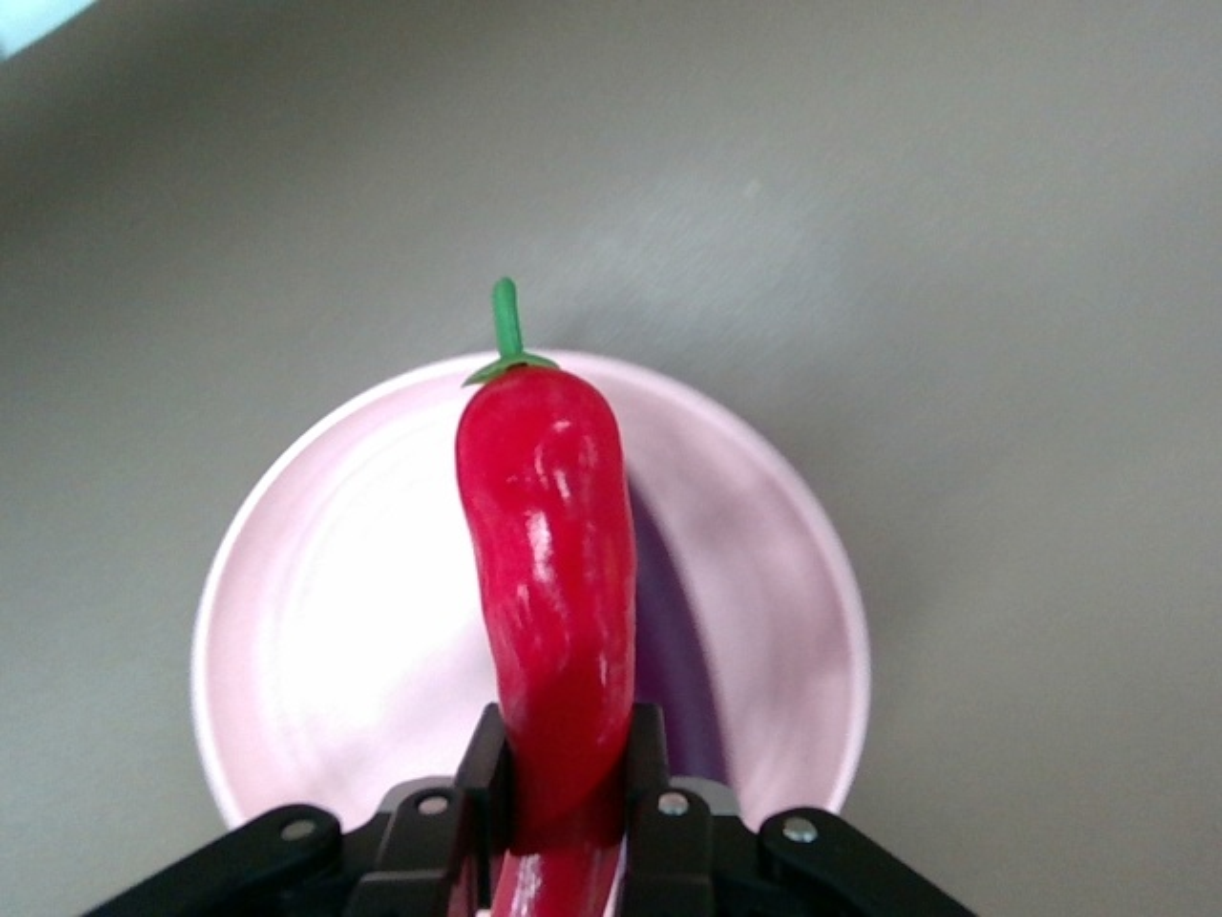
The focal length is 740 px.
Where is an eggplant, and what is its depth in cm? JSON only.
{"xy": [673, 650], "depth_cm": 23.1}
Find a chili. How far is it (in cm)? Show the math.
Position in the image: (545, 554)
Opposite edges: (481, 604), (635, 590)
Span in pixels = sqrt((635 - 481)**2 + (604 - 590)**2) = 155 px
Physical span ~ 2.9 cm
Depth = focal length * physical span / span in pixels = 740 * 2.9 / 155 = 13.8 cm
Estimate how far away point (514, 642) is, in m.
0.133
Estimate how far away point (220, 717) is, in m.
0.221
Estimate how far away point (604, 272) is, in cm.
23.0
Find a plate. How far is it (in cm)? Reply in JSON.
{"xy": [327, 631], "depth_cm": 23.4}
